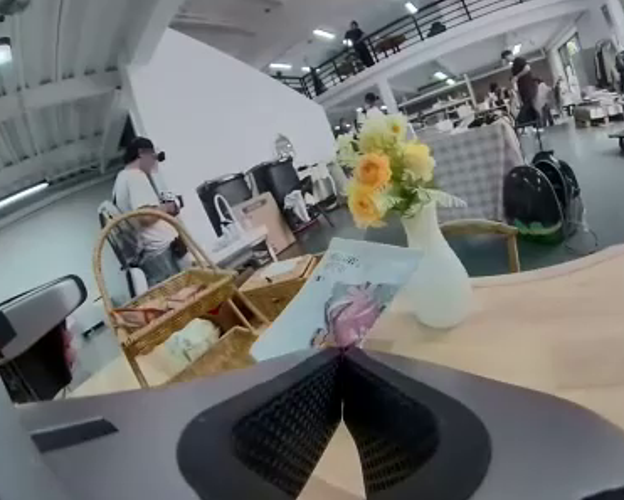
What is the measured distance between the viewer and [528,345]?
256mm

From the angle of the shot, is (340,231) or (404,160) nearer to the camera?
(404,160)

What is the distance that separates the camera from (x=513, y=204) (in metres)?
1.036

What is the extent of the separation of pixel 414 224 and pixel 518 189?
112.3 cm

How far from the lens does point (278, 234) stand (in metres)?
2.905

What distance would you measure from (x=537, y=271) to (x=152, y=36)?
2757 mm

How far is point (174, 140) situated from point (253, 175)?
3.522 feet

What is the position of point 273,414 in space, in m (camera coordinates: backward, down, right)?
(-0.074, 0.051, -0.013)

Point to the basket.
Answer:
(177, 295)

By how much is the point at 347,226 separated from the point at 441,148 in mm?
1708

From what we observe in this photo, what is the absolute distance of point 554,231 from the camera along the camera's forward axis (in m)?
0.892

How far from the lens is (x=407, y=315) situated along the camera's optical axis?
437 mm

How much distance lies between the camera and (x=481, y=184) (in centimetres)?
116.0

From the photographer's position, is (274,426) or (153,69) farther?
(153,69)

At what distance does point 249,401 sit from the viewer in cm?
7.2

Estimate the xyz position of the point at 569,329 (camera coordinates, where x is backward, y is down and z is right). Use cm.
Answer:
(-23.4, 11.8, 33.5)

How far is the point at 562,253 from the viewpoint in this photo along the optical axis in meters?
0.874

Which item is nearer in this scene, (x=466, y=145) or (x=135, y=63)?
(x=466, y=145)

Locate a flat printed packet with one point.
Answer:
(349, 288)
